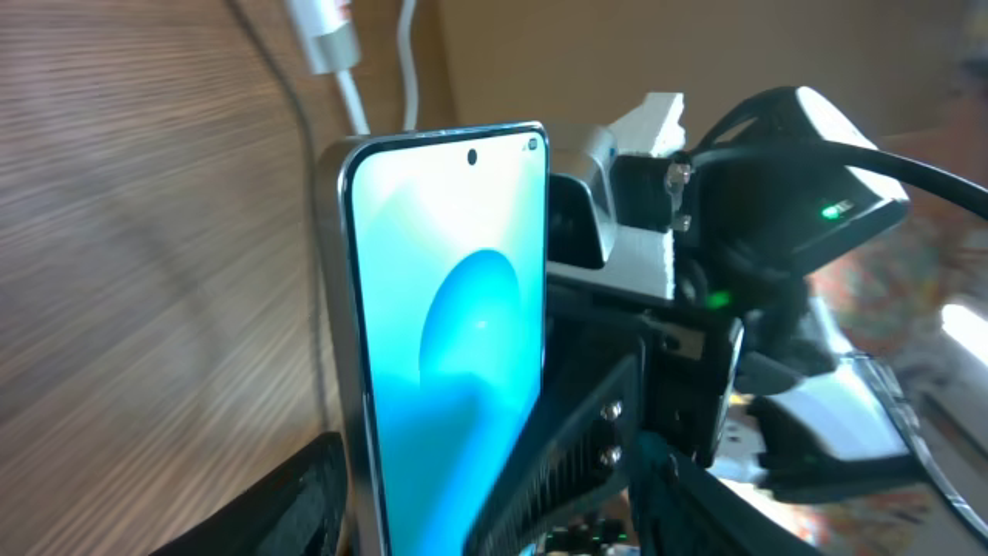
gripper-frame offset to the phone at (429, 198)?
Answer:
left by 11 millimetres / up by 46 millimetres / forward by 17 millimetres
